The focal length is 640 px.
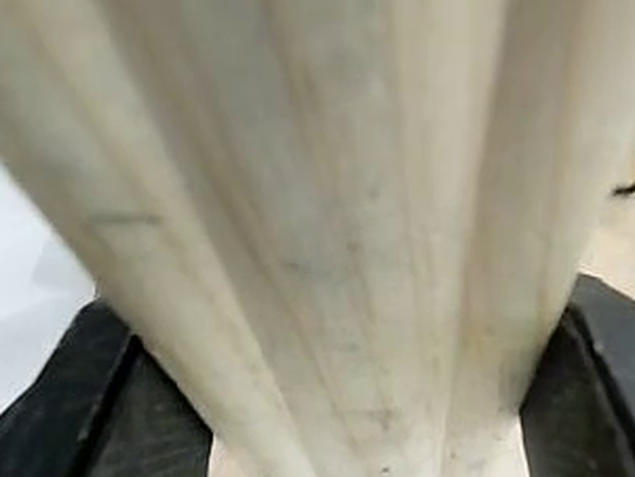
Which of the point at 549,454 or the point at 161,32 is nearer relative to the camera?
the point at 161,32

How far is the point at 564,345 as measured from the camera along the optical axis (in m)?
0.07

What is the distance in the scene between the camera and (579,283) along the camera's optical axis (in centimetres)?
7.3

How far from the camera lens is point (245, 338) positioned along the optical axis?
0.209ft

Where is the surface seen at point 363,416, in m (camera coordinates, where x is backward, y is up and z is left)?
(-0.078, -0.022, -0.006)

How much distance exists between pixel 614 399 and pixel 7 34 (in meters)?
0.06

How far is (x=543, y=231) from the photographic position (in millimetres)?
55

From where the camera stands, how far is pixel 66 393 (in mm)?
66

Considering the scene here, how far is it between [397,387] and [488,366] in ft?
0.04

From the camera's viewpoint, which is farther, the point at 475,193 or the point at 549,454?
the point at 549,454

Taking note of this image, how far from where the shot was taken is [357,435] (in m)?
0.08

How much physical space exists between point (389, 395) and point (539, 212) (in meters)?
0.03

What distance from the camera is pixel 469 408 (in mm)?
80

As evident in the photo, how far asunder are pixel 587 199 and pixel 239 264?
3.1cm

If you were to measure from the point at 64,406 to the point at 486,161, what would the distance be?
46 mm

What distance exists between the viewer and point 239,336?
2.50 inches

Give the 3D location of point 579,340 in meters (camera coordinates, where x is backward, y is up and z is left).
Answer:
(-0.066, -0.011, -0.028)

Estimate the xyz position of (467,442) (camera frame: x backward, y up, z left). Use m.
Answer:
(-0.089, -0.029, -0.021)

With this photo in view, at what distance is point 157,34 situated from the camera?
0.133 feet
